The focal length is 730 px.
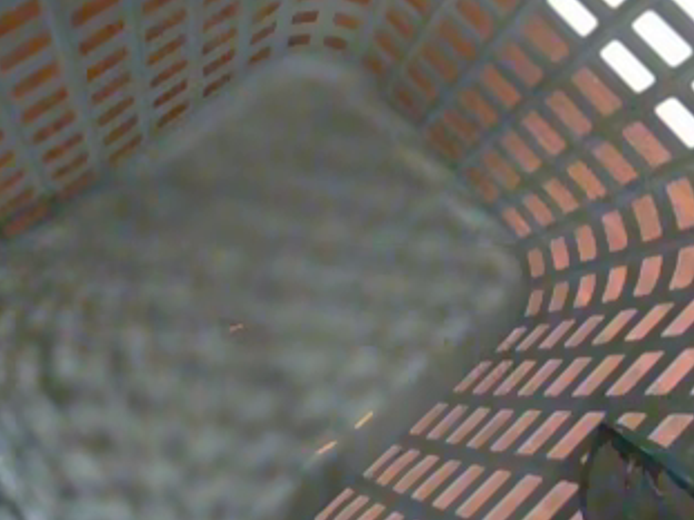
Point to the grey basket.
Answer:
(186, 324)

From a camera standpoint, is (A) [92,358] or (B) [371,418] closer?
(A) [92,358]

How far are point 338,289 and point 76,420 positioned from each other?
0.175 meters

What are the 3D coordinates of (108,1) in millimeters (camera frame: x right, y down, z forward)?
(-103, -112, 297)

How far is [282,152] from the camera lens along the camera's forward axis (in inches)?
18.48

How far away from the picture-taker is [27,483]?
390mm

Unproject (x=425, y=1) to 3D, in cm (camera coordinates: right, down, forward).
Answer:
(4.2, -14.1, 39.7)

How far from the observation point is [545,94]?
1.247 ft

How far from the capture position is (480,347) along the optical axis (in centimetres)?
46.8

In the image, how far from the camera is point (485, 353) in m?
0.467

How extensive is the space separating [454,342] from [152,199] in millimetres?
207

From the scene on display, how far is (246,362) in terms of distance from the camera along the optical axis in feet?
1.427

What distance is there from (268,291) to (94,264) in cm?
10.8

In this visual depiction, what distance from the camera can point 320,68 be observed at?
1.576 feet

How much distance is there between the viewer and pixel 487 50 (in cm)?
38.8

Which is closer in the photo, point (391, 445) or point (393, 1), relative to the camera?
point (393, 1)

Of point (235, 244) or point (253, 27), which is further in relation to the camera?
point (235, 244)

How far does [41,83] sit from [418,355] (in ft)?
0.897
